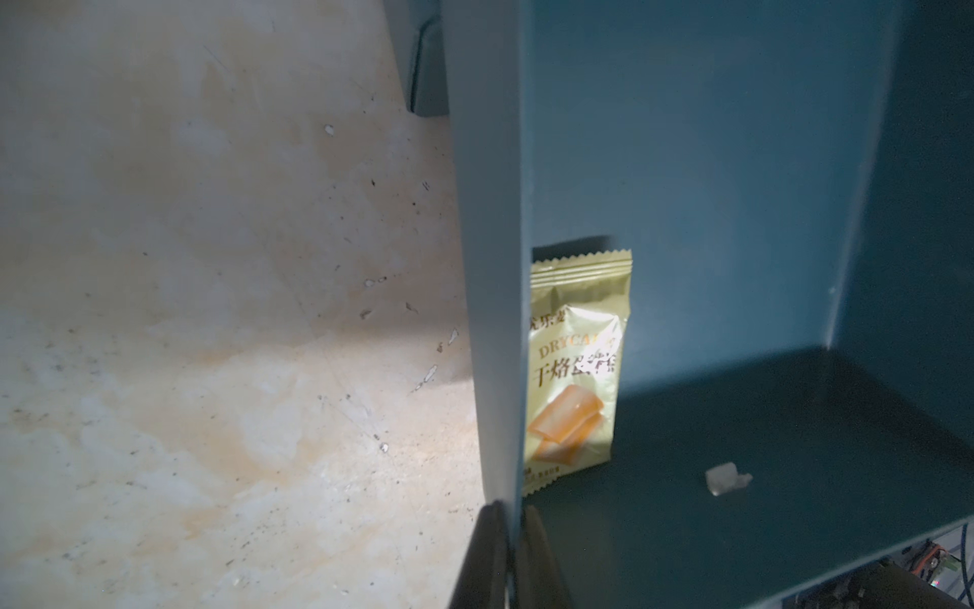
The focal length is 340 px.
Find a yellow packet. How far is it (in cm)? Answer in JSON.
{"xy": [580, 286], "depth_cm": 10.0}
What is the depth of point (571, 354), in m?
0.103
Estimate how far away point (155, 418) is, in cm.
14.6
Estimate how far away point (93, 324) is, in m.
0.136
